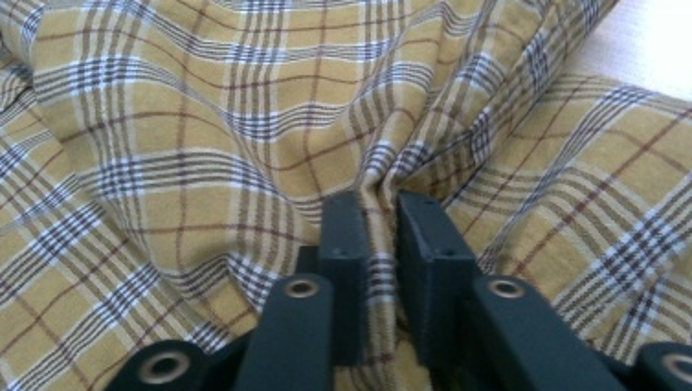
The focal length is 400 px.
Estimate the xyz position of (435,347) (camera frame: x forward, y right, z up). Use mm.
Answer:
(72, 16, -28)

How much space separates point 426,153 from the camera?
0.092m

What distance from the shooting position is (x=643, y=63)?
0.505 ft

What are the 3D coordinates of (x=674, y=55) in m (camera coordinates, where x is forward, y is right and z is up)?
(0.153, 0.125, 0.053)

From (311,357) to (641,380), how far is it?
0.047 meters

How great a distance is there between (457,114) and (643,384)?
62 millimetres

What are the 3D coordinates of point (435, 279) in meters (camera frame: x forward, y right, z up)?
(0.072, 0.016, -0.015)

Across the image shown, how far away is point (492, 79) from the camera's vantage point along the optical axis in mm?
95

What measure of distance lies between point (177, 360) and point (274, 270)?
34mm

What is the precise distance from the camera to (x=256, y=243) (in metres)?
0.093

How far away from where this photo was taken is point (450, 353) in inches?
2.85

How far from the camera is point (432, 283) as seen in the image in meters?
0.071

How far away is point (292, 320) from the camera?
6.1 cm

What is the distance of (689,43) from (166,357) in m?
0.204

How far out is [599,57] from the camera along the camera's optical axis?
15.8 cm

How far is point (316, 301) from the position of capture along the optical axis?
2.56 inches
